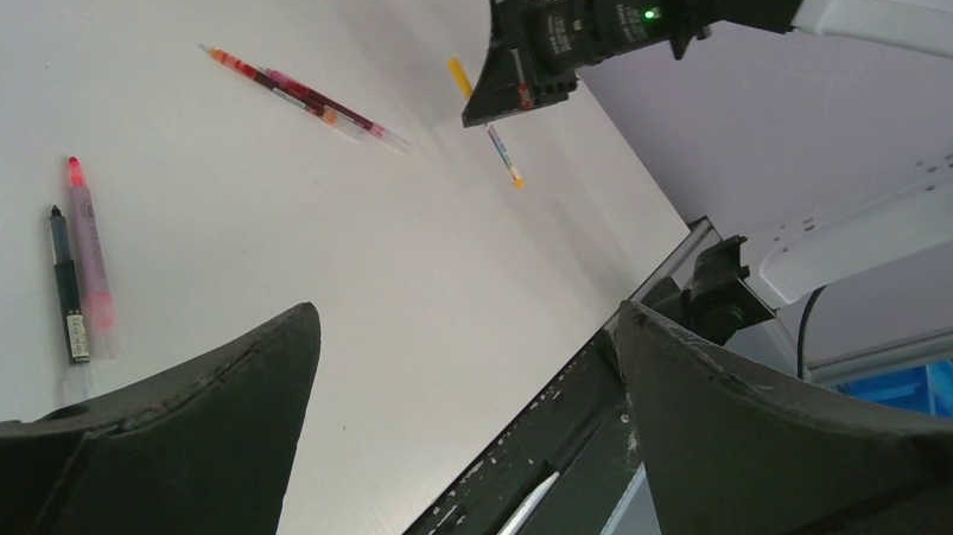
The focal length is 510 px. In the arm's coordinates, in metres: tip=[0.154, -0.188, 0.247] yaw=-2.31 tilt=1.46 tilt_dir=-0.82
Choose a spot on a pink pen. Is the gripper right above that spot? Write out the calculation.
Pink pen: at (97, 298)
Going straight down, the gripper lands at: (259, 449)
Gap right in the image ≈ -0.113 m
Gap up in the image ≈ 0.075 m
Image right, in the arm's axes = (cos(yaw), sin(yaw)) = (cos(-2.31), sin(-2.31)) = (-0.674, -0.739)
Image up, in the arm's axes = (-sin(yaw), cos(yaw)) = (0.739, -0.674)
Move = gap right × image right + gap up × image up = -0.113 × (-0.674, -0.739) + 0.075 × (0.739, -0.674) = (0.132, 0.033) m
Target = tip + move = (0.154, -0.188) + (0.132, 0.033) = (0.286, -0.155) m
Length of the move = √(0.132² + 0.033²) = 0.136 m
Lined up (within 0.02 m)? 0.136 ≥ 0.02, so no
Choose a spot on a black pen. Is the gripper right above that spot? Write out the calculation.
Black pen: at (65, 279)
Going straight down, the gripper lands at: (259, 449)
Gap right in the image ≈ -0.131 m
Gap up in the image ≈ 0.082 m
Image right, in the arm's axes = (cos(yaw), sin(yaw)) = (cos(-2.31), sin(-2.31)) = (-0.674, -0.739)
Image up, in the arm's axes = (-sin(yaw), cos(yaw)) = (0.739, -0.674)
Move = gap right × image right + gap up × image up = -0.131 × (-0.674, -0.739) + 0.082 × (0.739, -0.674) = (0.149, 0.042) m
Target = tip + move = (0.154, -0.188) + (0.149, 0.042) = (0.303, -0.146) m
Length of the move = √(0.149² + 0.042²) = 0.155 m
Lined up (within 0.02 m)? 0.155 ≥ 0.02, so no
